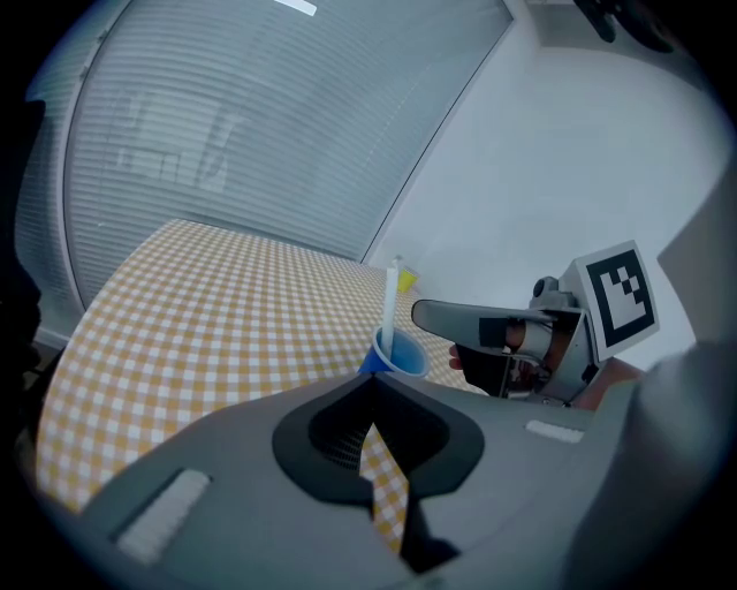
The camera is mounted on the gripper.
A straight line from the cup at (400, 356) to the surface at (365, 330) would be 108 mm long.
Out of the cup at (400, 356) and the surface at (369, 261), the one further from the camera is the surface at (369, 261).
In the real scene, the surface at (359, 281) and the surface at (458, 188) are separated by 602 mm, point to point.
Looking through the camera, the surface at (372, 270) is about 650 mm away.
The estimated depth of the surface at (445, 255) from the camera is 705 mm.
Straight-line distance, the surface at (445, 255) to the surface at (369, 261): 331 mm.
